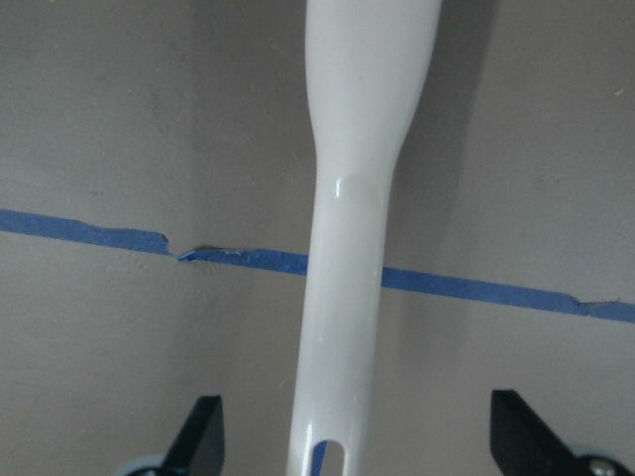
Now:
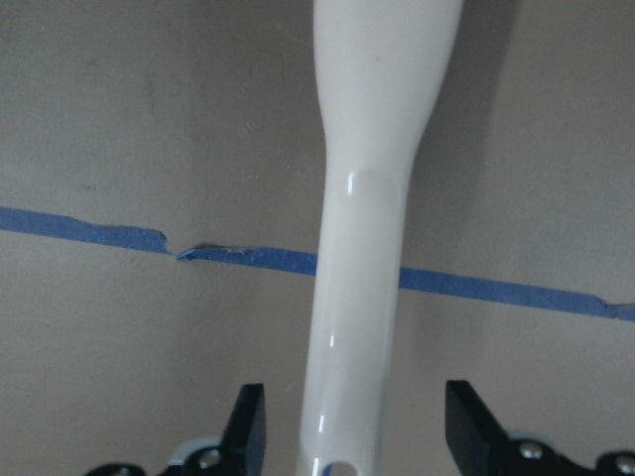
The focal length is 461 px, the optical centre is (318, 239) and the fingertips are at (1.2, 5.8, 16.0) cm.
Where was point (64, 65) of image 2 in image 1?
[76, 81]
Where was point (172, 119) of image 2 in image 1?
[175, 130]
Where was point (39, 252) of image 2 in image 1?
[48, 254]
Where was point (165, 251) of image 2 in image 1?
[166, 252]
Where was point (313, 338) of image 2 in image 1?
[303, 336]
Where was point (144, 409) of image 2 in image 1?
[144, 403]
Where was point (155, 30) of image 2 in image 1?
[160, 49]
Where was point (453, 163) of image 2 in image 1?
[434, 170]
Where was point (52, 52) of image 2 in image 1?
[64, 68]
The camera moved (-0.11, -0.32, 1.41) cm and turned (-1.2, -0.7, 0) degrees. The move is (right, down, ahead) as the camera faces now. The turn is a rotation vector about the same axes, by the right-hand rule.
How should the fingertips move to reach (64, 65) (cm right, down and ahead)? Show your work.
Same point in image 1: (76, 81)
Lens distortion: small
With the camera's turn undone = (76, 81) rotated by (1.2, 0.7, 0) degrees = (81, 71)
Shift in x = 81 - 64 = 17 px
Pixels from centre = 81 - 318 = -237 px
Depth = (focal length * move right - pixels from centre * move ahead) / shift = (461 * (-0.11) - (-237) * 1.41) / 17 = (-50.71 - (-334.17)) / 17 = 283.46 / 17 = 16.7 cm
Right of the camera = (x - centre x) * depth / focal length = (64 - 318) * 16.7 / 461 = -9.2 cm
Down from the camera = (y - centre y) * depth / focal length = (65 - 239) * 16.7 / 461 = -6.3 cm
From the fingertips = (right, down, depth) - fingertips = (-9.2, -6.3, 16.7) - (1.2, 5.8, 16.0) = (-10.4, -12.1, 0.7) cm
Between the fingers? no
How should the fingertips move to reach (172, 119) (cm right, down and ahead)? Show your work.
Same point in image 1: (175, 130)
Lens distortion: small
With the camera's turn undone = (175, 130) rotated by (1.2, 0.7, 0) degrees = (180, 120)
Shift in x = 180 - 172 = 8 px, too small to triangulate
Depth ~ 17.3 cm
Right of the camera = (x - centre x) * depth / focal length = (172 - 318) * 17.3 / 461 = -5.5 cm
Down from the camera = (y - centre y) * depth / focal length = (119 - 239) * 17.3 / 461 = -4.5 cm
From the fingertips = (right, down, depth) - fingertips = (-5.5, -4.5, 17.3) - (1.2, 5.8, 16.0) = (-6.7, -10.3, 1.3) cm
Between the fingers? no
